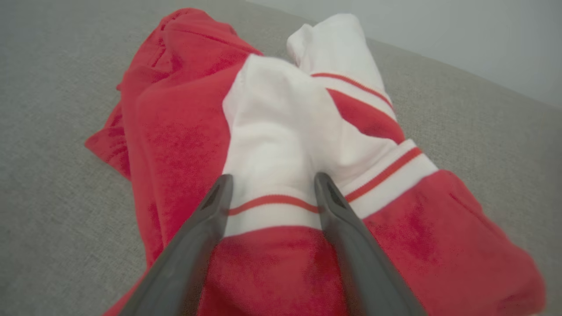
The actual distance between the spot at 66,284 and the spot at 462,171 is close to 9.8 inches.
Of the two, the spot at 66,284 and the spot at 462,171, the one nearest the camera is the spot at 66,284.
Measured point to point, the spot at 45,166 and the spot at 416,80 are 11.6 inches apart.
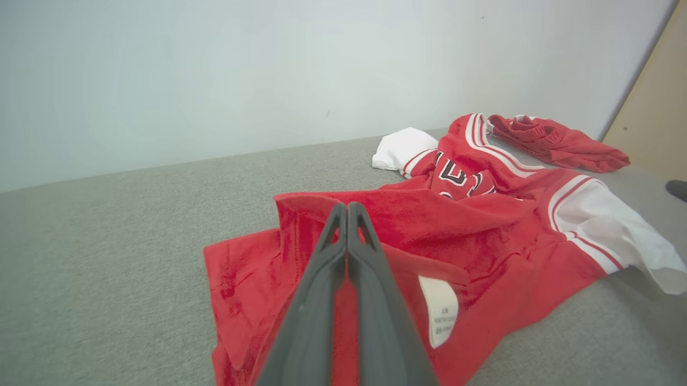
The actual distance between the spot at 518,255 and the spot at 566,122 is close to 40.9 inches.
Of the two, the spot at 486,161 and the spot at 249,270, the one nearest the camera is the spot at 249,270.
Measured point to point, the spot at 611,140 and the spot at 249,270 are 59.4 inches apart.
